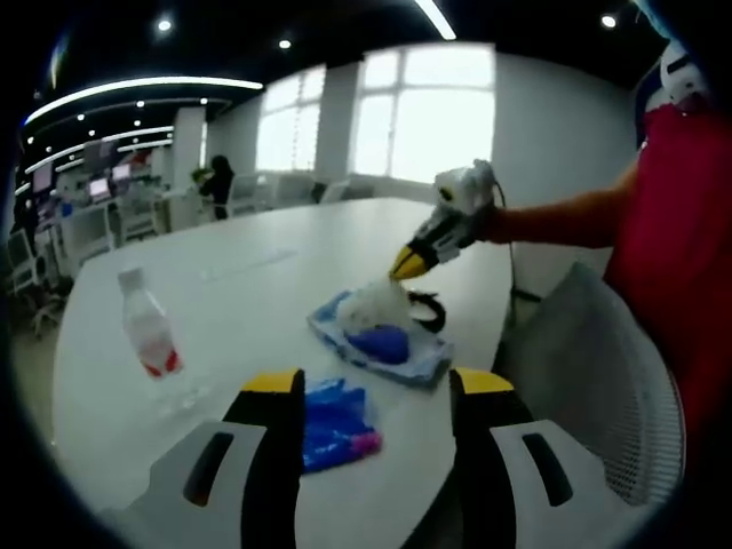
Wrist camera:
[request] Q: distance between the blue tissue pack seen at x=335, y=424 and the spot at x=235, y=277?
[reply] 17.3 in
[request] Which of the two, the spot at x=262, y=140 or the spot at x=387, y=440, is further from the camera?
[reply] The spot at x=262, y=140
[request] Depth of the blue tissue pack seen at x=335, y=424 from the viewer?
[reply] 7.9 in
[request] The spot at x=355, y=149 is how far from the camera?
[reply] 112.0 in
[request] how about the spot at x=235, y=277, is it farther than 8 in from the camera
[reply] Yes
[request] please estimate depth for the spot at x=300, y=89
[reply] 118.2 in
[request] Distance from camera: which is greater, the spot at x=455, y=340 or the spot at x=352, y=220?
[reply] The spot at x=352, y=220
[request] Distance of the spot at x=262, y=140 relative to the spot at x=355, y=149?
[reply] 87.9 in
